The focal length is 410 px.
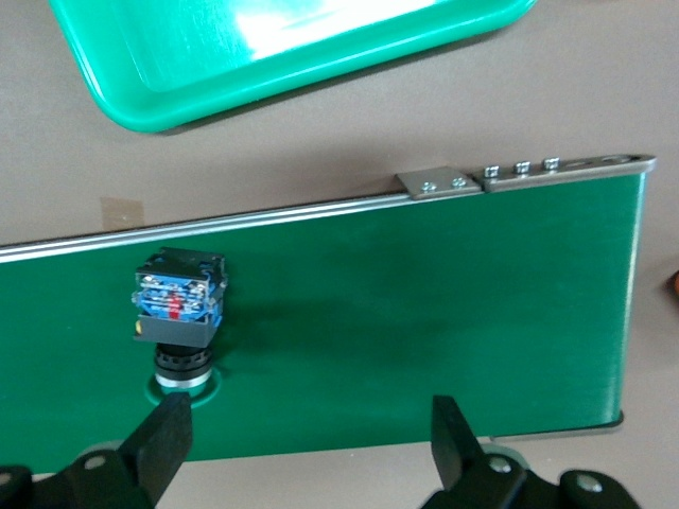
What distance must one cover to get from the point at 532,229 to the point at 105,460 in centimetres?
19.4

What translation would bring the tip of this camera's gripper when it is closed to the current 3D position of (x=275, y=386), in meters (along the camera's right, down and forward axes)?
(-0.028, 0.016, 0.075)

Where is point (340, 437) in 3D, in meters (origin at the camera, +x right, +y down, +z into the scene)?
(-0.001, 0.111, 0.249)

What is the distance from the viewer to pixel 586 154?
25.3cm

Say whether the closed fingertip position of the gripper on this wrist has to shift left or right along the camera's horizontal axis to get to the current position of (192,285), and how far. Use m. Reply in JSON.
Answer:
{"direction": "left", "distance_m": 0.060}

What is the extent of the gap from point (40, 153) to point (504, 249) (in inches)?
11.54

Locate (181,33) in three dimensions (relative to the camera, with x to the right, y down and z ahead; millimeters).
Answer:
(-93, -130, 237)

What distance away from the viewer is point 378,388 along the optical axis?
237 millimetres

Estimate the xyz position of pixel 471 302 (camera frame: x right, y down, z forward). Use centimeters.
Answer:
(6.8, 2.5, 21.6)

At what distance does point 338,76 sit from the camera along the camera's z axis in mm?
243

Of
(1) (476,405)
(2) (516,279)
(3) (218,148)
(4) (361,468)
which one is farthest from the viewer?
(4) (361,468)

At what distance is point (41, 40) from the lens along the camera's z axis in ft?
0.796

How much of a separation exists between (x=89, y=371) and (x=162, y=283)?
9.6cm

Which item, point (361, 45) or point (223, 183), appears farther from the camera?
point (223, 183)

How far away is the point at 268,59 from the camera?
238mm

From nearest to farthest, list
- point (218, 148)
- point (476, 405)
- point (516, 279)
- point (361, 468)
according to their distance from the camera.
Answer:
point (516, 279), point (476, 405), point (218, 148), point (361, 468)

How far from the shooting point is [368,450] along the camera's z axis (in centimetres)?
34.8

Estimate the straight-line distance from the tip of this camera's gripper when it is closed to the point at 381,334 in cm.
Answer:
7.1

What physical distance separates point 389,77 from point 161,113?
0.439ft

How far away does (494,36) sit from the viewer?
0.759 feet

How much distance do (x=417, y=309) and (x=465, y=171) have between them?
0.327 feet

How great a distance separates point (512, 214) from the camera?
199 mm

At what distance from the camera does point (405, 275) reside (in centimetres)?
21.2

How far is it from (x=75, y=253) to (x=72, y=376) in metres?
0.081

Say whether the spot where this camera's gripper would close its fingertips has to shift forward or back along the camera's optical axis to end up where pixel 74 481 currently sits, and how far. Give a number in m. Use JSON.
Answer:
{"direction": "back", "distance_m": 0.065}

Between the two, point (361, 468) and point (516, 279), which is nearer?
point (516, 279)

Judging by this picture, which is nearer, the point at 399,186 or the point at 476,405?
the point at 476,405
